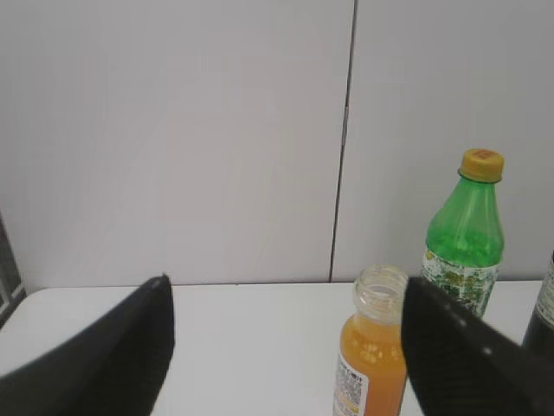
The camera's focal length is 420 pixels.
| the capless NFC orange juice near column 371, row 359 distance from viewpoint | 0.29 m |
| the spot at pixel column 379, row 255 depth estimate | 0.59 m |
| the spot at pixel column 239, row 123 z-depth | 0.49 m |
| range to the spot at pixel column 293, row 402 | 0.42 m |
| distance from camera to the spot at pixel column 312, row 160 | 0.52 m |
| how much farther the spot at pixel column 273, row 301 is than the spot at pixel column 435, row 255 | 0.15 m |
